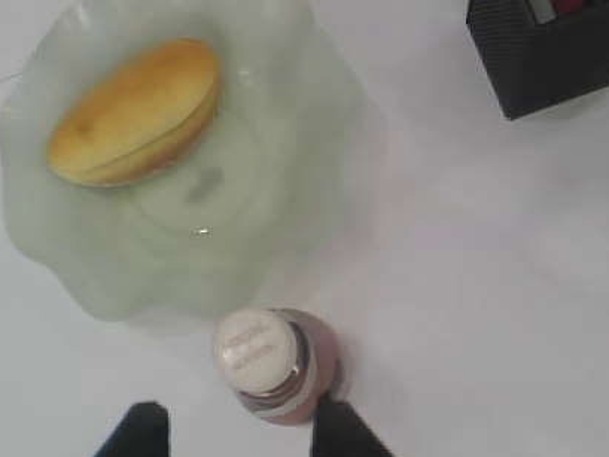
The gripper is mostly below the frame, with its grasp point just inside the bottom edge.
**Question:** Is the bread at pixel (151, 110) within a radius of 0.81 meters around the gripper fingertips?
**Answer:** Yes

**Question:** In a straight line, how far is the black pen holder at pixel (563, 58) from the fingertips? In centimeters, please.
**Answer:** 33.1 centimeters

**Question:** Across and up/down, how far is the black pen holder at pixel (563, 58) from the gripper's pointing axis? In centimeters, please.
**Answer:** Right: 16.6 centimeters and up: 3.4 centimeters

